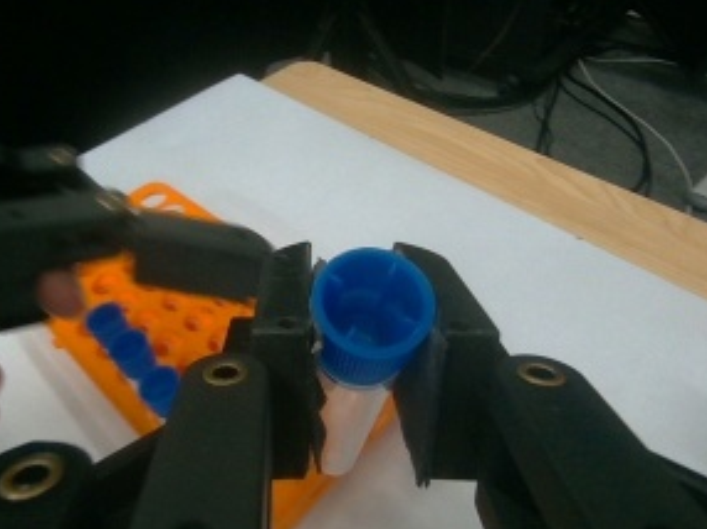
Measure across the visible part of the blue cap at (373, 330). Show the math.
Real size ≈ 2.2 cm
Edge pixels: (373, 248), (373, 384)
Size in the image = 384 − 248 = 136 px
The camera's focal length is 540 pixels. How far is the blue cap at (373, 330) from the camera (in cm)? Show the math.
Distance = focal length × real size / size in the image = 540 × 2.2 / 136 = 8.7 cm
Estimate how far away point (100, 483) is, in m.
0.06
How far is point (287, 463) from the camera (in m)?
0.08
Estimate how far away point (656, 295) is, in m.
0.34
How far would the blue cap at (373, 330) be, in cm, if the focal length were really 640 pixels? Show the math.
Distance = focal length × real size / size in the image = 640 × 2.2 / 136 = 10.4 cm
